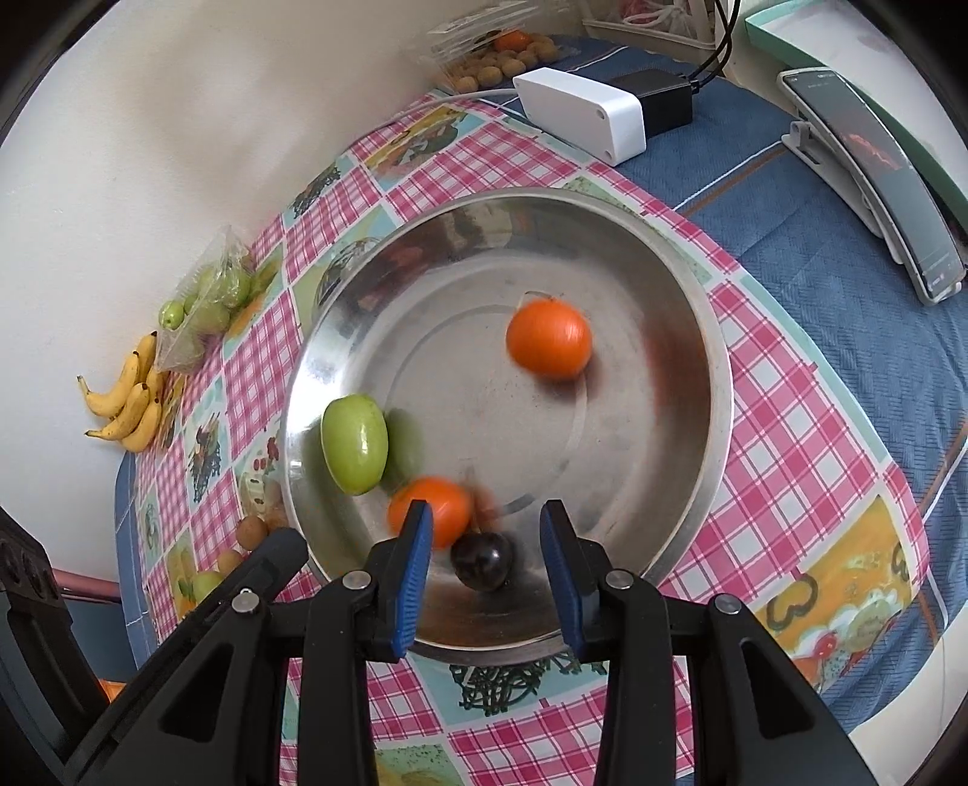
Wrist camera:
Q1. Which one is deeper in the image, the shallow steel bowl located at (677,315) or the glossy green mango located at (354,443)?
A1. the glossy green mango

Q2. Width across the dark plum located at (481,560), please.
A2. 0.029 m

Q3. Give me the direct distance from the glossy green mango located at (354,443) to the shallow steel bowl located at (677,315).
A3. 0.160 m

